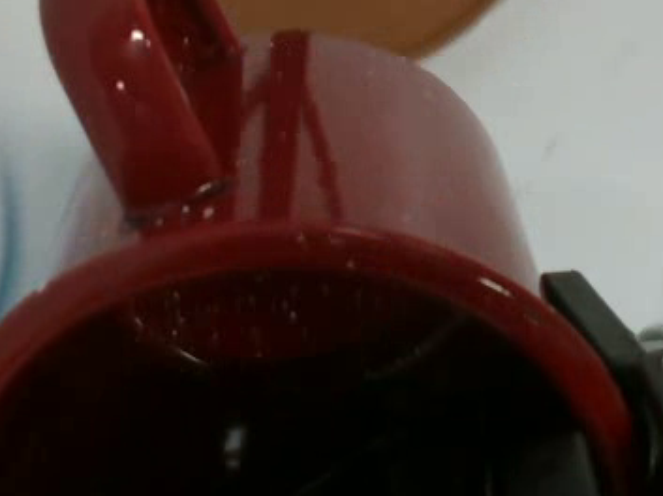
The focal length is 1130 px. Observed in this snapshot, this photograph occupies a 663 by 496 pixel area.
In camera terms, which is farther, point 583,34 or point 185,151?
point 583,34

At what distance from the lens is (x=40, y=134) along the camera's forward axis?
422 millimetres

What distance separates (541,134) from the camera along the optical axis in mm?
406

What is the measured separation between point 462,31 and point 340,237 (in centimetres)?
28.7

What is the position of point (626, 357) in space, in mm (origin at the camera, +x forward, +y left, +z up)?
(150, -39, -15)

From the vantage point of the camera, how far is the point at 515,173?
1.327 feet

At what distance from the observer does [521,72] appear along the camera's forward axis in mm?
409

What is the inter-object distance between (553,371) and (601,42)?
11.64 inches

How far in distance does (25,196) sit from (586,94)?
0.206 metres

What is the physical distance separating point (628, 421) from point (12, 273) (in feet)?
1.010

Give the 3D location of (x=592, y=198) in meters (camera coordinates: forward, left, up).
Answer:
(0.400, -0.093, 0.018)

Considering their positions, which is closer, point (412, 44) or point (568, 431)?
point (568, 431)

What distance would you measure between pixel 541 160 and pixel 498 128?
0.064 ft

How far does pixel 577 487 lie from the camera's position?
118mm

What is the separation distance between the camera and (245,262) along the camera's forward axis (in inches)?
4.92

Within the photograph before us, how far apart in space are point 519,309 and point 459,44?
0.294 m

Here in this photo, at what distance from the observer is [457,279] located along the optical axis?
12.9 centimetres

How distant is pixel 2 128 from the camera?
425 millimetres

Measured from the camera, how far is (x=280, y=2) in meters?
0.402

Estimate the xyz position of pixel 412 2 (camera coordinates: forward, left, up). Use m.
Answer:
(0.397, -0.028, 0.087)
